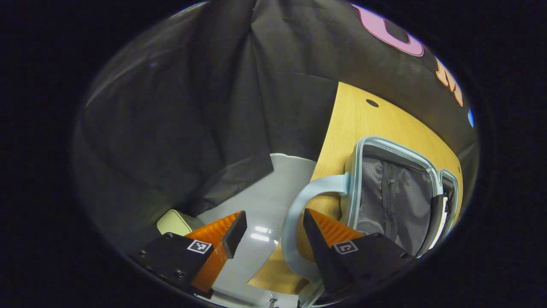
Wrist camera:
> what is distance of point [195, 146] to the camera
Tell me briefly.
The camera is separated from point [195, 146] by 450 mm.
> what is distance of point [345, 161] to the camera
Tell me briefly.
The camera is separated from point [345, 161] by 215 mm.
> what is distance of point [372, 111] to the camera
Tell me briefly.
The camera is separated from point [372, 111] by 328 mm.
> what is distance of point [347, 212] to the camera
Tell me briefly.
The camera is separated from point [347, 212] by 113 mm.
> what is distance of point [378, 168] to the camera
Tell me briefly.
The camera is separated from point [378, 168] by 167 mm.
> what is distance of point [385, 161] to the camera
Tell me briefly.
The camera is separated from point [385, 161] by 169 mm.
> Looking at this photo, what's the depth of point [344, 195]? Tell me briefly.
Point [344, 195] is at a depth of 139 mm.
> How far is point [372, 111] to point [385, 161]? Tell me briefly.
Point [372, 111] and point [385, 161] are 271 mm apart.
